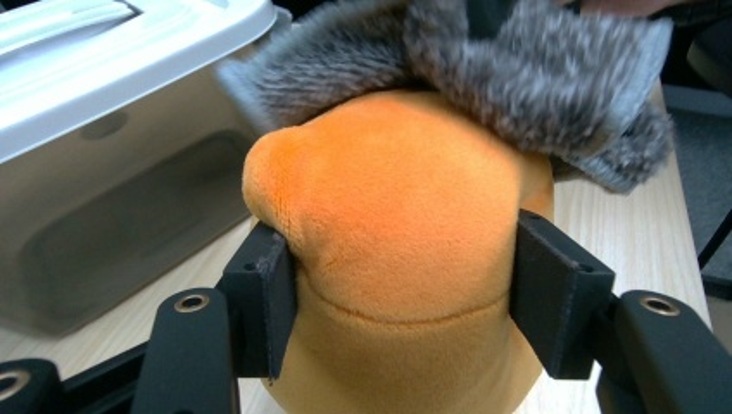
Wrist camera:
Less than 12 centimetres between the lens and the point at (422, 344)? yes
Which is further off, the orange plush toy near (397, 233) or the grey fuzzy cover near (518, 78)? The grey fuzzy cover is further away.
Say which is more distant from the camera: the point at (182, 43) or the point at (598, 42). It would be the point at (182, 43).
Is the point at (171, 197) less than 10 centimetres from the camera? no
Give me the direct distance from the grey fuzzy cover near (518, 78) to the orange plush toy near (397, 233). About 5.5 centimetres.
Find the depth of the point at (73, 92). Maybe 15.3 centimetres.
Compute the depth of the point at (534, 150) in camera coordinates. 9.0 centimetres from the camera.
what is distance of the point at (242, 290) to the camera 7.1 centimetres or so.
